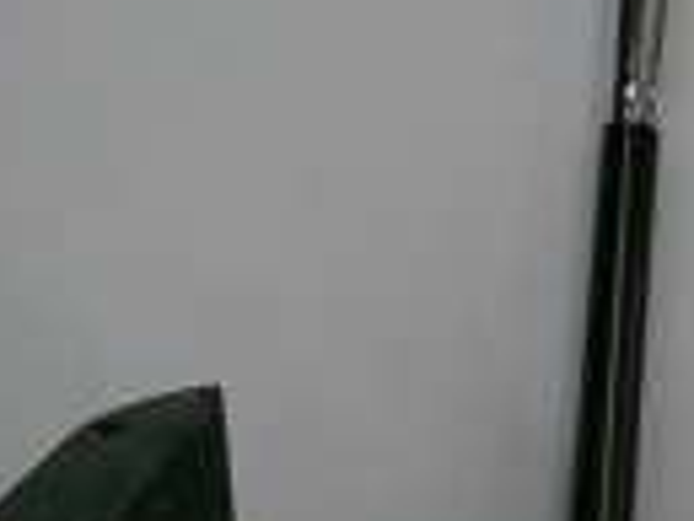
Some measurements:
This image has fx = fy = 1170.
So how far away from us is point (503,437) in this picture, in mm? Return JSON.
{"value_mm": 133}
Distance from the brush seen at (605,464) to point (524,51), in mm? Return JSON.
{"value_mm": 57}
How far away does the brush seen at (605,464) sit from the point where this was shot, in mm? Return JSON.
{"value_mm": 128}
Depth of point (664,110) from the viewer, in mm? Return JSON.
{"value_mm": 149}
